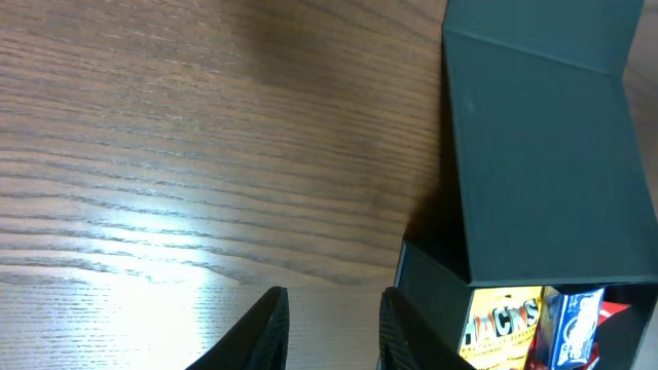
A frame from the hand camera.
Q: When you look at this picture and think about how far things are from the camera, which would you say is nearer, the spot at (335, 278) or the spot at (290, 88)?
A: The spot at (290, 88)
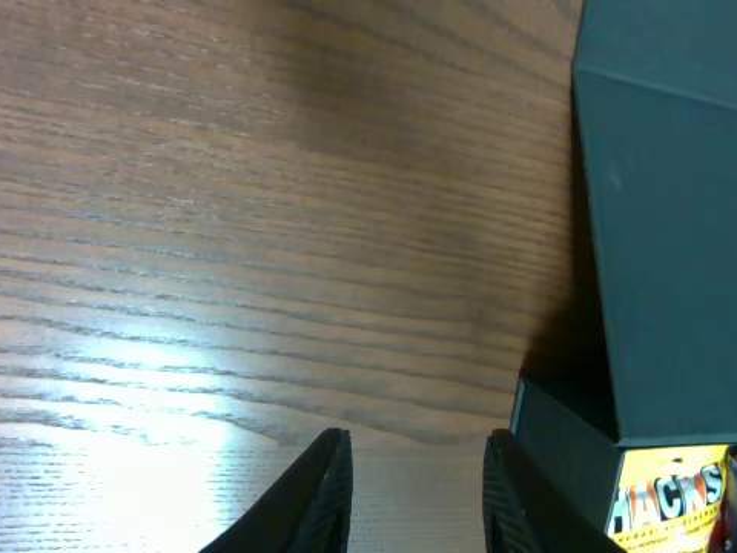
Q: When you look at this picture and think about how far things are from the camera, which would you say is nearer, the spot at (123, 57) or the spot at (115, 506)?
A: The spot at (123, 57)
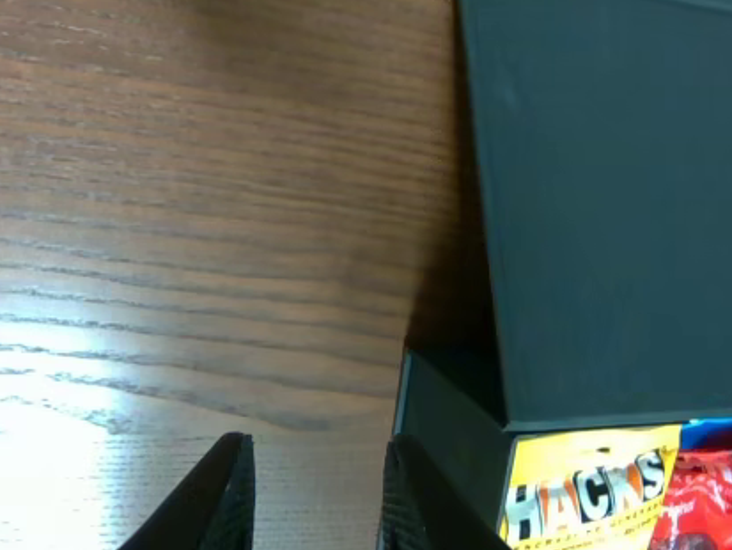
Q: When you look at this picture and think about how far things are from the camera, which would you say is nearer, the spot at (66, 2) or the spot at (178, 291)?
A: The spot at (66, 2)
